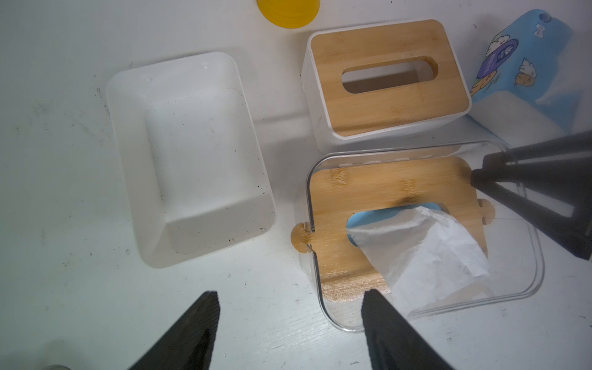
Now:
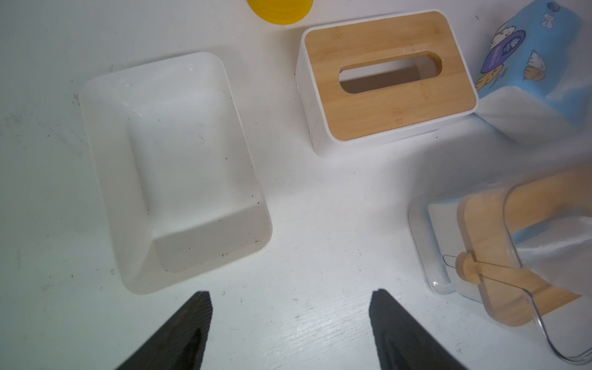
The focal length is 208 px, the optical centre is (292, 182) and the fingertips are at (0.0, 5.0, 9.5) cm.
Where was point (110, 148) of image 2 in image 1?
[131, 137]
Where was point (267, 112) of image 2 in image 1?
[274, 109]
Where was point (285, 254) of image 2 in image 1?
[287, 241]
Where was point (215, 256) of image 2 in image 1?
[222, 240]
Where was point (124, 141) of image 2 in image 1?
[142, 132]
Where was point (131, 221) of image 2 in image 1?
[148, 205]
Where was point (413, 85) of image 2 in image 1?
[411, 87]
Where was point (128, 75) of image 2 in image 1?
[148, 71]
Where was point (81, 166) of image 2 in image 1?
[102, 154]
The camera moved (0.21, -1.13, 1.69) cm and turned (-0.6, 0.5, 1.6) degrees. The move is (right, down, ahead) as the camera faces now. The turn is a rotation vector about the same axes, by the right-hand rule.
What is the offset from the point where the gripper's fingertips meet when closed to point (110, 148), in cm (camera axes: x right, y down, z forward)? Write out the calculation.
Match in image 1: (131, 137)
Lens distortion: small
Corrected for the turn = (131, 137) rotated by (0.6, -0.5, -1.6) degrees = (126, 139)
Shift in x = 126 - 110 = 16 px
Pixels from centre = 126 - 292 = -166 px
Depth = (focal length × move right - pixels from centre × move ahead) / shift = (208 × 0.21 - (-166) × 1.69) / 16 = (43.68 - (-280.54)) / 16 = 324.22 / 16 = 20.3 cm
Right of the camera ≈ -17.7 cm
Down from the camera ≈ -3.1 cm
Offset = (right, down, depth) - fingertips = (-17.7, -3.1, 20.3) - (0.0, 5.0, 9.5) = (-17.7, -8.1, 10.8) cm
Would the fingertips close on that exact spot? no
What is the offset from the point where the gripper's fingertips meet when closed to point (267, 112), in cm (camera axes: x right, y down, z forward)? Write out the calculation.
Match in image 1: (274, 109)
Lens distortion: small
Corrected for the turn = (274, 109) rotated by (0.6, -0.5, -1.6) degrees = (270, 107)
Shift in y = 107 - 112 = -5 px, too small to triangulate
Depth ≈ 25.4 cm
Right of the camera ≈ -3.1 cm
Down from the camera ≈ -8.0 cm
Offset = (right, down, depth) - fingertips = (-3.1, -8.0, 25.4) - (0.0, 5.0, 9.5) = (-3.1, -13.0, 15.9) cm
Would the fingertips close on that exact spot? no
